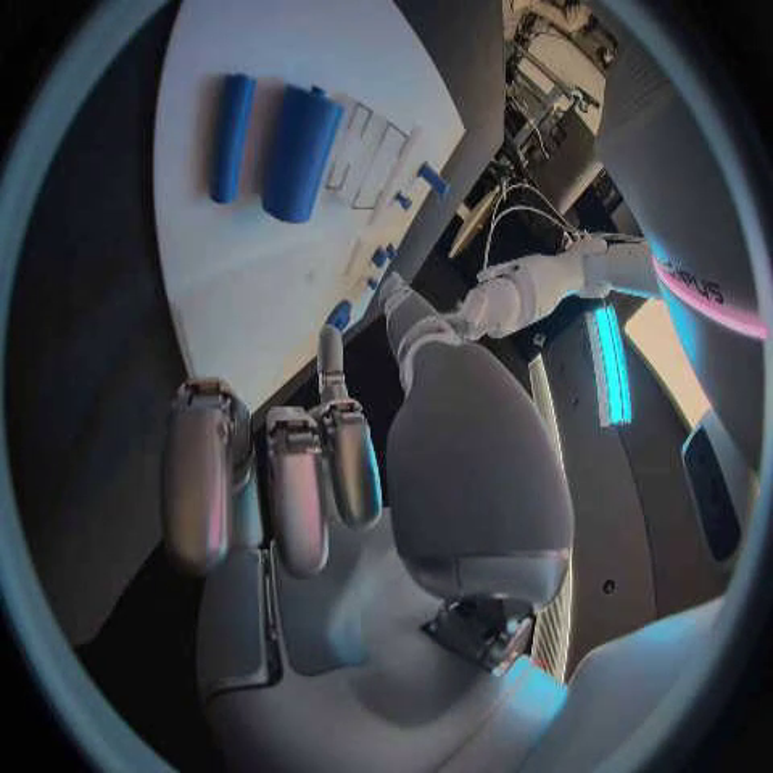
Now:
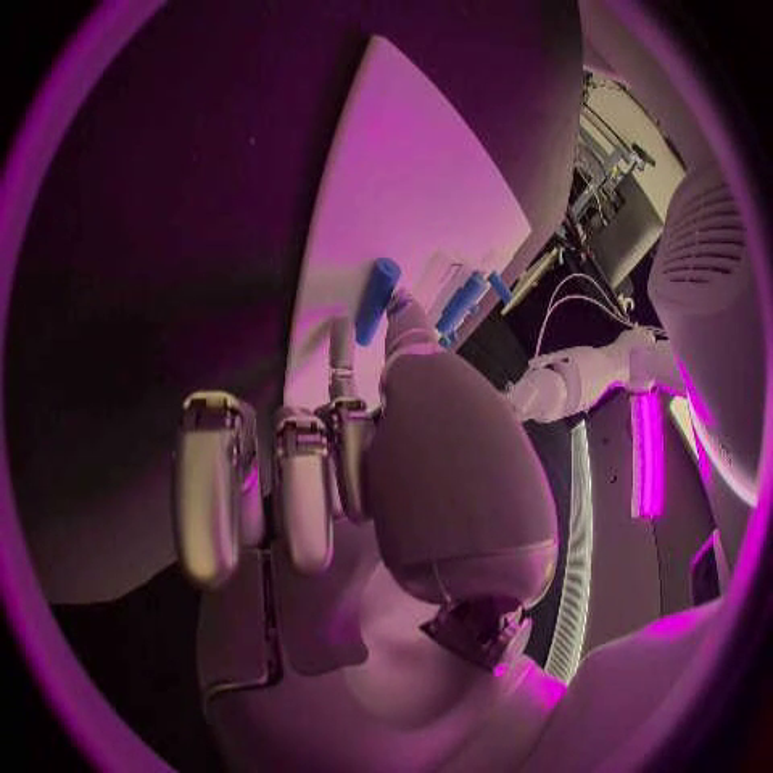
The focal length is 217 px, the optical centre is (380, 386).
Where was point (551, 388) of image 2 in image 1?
[504, 298]
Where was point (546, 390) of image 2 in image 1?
[499, 300]
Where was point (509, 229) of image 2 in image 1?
[437, 111]
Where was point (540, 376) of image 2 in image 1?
[491, 285]
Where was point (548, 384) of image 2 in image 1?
[500, 293]
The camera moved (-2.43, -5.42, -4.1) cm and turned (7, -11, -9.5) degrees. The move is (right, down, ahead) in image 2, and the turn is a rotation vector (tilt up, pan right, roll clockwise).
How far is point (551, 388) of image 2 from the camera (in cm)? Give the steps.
Match in image 1: (504, 298)
Lens distortion: too large to triangulate
Estimated depth ≈ 34.2 cm
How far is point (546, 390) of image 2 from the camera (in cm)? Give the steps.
Match in image 1: (499, 300)
Lens distortion: too large to triangulate
Estimated depth ≈ 34.7 cm
